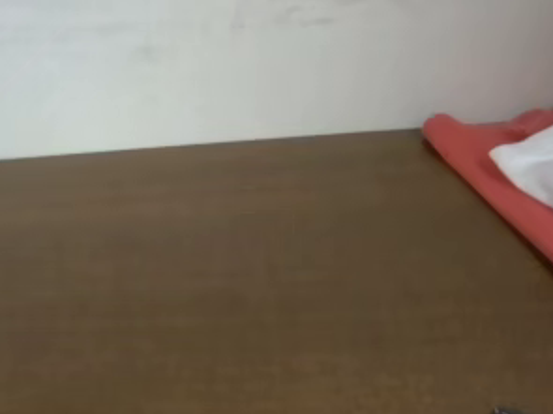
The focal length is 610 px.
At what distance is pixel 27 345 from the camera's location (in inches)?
14.34

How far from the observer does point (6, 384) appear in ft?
1.099

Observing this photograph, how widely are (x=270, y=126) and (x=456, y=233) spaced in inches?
9.33

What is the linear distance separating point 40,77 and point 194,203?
219 mm

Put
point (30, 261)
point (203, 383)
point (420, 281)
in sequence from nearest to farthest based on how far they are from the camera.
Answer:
point (203, 383), point (420, 281), point (30, 261)

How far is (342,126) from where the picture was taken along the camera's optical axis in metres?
0.637

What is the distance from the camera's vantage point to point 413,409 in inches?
12.58

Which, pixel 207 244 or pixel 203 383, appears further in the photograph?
pixel 207 244

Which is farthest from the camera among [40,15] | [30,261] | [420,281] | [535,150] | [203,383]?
[40,15]

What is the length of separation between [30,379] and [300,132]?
0.386 metres

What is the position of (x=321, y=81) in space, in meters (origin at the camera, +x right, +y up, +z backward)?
(0.042, 0.123, -0.613)

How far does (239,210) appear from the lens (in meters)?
0.506

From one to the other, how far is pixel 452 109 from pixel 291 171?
0.186 m

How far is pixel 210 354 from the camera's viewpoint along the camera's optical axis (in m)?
0.356

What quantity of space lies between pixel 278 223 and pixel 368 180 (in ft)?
0.340

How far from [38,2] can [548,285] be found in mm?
485

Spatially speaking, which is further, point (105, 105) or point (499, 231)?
point (105, 105)

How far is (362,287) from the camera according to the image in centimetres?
41.1

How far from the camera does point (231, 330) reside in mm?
375

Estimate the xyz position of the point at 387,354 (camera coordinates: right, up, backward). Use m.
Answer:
(0.061, -0.084, -0.354)

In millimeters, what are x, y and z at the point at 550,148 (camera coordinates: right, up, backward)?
(210, 45, -506)

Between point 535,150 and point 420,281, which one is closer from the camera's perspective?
point 420,281

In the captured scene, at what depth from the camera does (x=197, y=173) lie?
57.1 centimetres
